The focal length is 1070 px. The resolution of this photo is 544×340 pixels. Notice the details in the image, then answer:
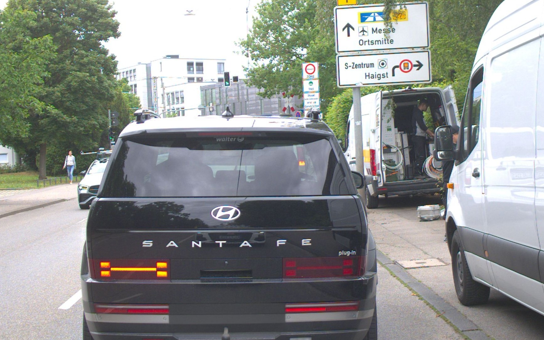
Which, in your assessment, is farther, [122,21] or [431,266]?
[122,21]

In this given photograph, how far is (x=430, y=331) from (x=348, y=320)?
9.38ft

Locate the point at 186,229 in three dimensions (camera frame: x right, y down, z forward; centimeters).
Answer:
(-49, 33, 612)

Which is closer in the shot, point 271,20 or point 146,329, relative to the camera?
point 146,329

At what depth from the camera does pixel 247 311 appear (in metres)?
6.14

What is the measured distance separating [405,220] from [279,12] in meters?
42.5

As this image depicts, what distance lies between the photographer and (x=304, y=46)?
2483 inches

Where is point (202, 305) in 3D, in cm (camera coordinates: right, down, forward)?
(-40, 77, 615)

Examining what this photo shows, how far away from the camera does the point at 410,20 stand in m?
22.7

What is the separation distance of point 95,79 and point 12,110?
2241 centimetres

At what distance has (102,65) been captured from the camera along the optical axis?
5828 cm

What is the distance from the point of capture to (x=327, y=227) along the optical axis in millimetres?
6169

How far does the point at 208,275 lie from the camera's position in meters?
6.15

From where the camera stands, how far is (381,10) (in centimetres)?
2284

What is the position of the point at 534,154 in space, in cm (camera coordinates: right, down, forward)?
(172, -10, 704)

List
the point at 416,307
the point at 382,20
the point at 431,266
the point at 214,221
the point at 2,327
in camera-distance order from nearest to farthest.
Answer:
the point at 214,221, the point at 2,327, the point at 416,307, the point at 431,266, the point at 382,20

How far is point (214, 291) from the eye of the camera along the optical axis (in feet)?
19.9

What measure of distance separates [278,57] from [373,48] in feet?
131

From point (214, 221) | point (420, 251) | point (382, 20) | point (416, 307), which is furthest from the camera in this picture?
point (382, 20)

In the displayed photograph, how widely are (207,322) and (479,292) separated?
13.1 ft

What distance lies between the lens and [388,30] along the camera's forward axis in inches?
899

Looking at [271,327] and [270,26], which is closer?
[271,327]

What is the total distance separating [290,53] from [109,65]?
11.2 m
